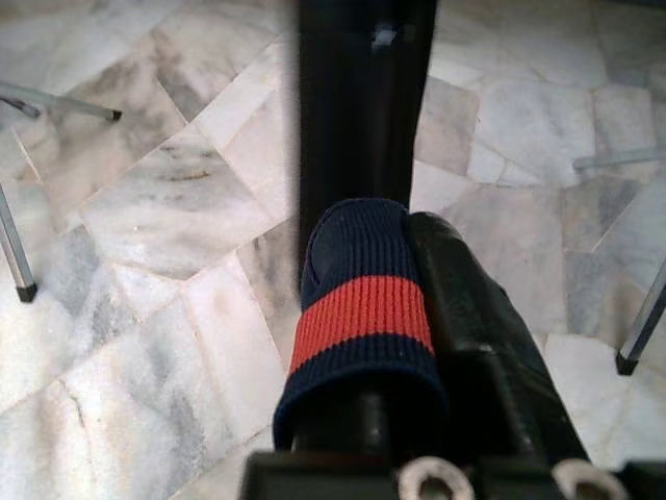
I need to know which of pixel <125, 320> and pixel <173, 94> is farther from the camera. pixel <173, 94>
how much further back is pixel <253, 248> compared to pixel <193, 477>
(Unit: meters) around 0.175 m
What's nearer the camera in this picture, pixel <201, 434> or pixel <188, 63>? pixel <201, 434>
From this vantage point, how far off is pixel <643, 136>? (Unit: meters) around 0.925 m
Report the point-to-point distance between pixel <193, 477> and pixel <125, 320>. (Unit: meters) around 0.297 m
